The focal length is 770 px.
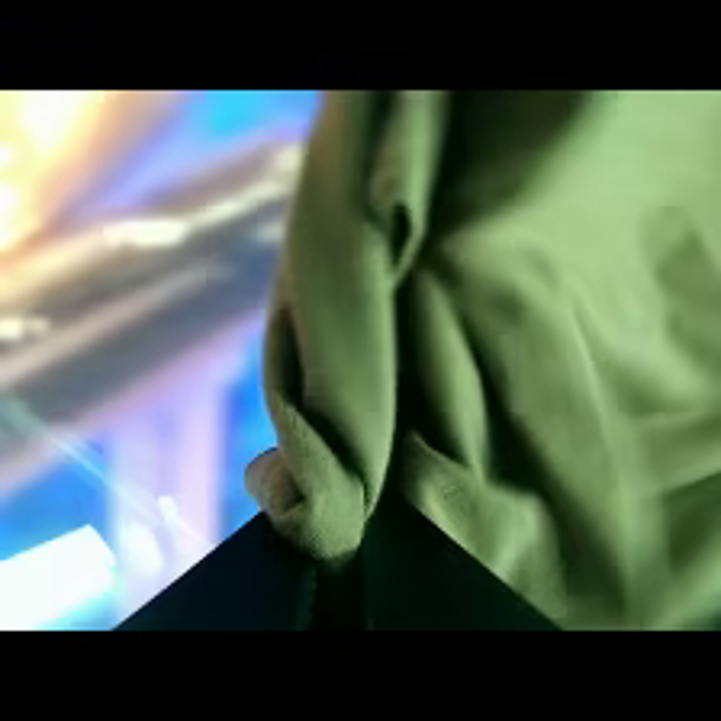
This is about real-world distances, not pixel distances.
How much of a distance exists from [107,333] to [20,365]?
2.0 cm

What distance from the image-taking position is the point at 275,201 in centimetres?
18.8

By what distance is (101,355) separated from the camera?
6.89 inches

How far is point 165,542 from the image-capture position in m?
0.206

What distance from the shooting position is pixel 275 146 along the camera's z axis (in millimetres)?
183

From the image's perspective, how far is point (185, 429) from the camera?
0.197 m

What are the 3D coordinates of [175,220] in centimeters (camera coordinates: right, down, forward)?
(-3.6, -3.4, 17.4)

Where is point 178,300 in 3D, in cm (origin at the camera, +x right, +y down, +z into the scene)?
(-3.7, -1.7, 18.2)

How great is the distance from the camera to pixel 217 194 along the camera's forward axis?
7.01 inches

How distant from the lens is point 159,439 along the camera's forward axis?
193 mm

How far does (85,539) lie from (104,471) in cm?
1.8

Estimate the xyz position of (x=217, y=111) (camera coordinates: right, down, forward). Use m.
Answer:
(-0.026, -0.058, 0.171)

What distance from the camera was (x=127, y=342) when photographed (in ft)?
0.583

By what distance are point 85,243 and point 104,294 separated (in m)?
0.013

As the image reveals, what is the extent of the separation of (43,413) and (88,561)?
44 millimetres

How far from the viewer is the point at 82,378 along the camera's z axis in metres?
0.174

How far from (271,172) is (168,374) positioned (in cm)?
5.5
